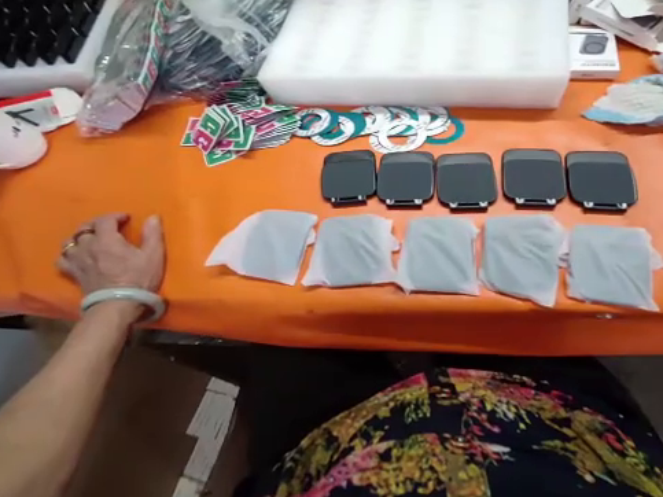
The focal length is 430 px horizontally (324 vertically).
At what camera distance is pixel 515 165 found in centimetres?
41.7

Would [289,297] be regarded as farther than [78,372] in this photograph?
Yes

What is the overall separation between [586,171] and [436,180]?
5.84 inches

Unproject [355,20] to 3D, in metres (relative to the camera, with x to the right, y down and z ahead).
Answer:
(0.027, -0.367, 0.467)

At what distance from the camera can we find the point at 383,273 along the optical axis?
0.405 meters

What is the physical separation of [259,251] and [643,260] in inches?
13.58

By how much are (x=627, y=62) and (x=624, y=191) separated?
0.736 feet

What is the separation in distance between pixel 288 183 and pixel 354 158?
0.269ft

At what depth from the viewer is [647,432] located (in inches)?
15.61

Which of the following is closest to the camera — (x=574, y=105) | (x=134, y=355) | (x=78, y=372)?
(x=78, y=372)

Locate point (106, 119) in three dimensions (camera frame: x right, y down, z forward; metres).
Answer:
(-0.287, -0.219, 0.553)

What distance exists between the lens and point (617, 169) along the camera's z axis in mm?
388

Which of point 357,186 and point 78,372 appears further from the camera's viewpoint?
point 357,186

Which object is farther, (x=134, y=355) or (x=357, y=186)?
(x=134, y=355)

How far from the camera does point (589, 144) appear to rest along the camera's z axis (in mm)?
407

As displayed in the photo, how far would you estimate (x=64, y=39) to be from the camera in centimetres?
56.3

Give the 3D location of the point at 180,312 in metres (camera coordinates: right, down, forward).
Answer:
(-0.145, 0.077, 0.474)

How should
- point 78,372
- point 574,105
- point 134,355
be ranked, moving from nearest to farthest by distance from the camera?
point 78,372
point 574,105
point 134,355

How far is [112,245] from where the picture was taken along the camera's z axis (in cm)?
46.2

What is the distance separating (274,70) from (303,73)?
3.6 cm

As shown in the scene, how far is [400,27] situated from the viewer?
0.448m

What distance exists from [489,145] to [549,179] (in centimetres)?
8.0

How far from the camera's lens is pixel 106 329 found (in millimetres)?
403
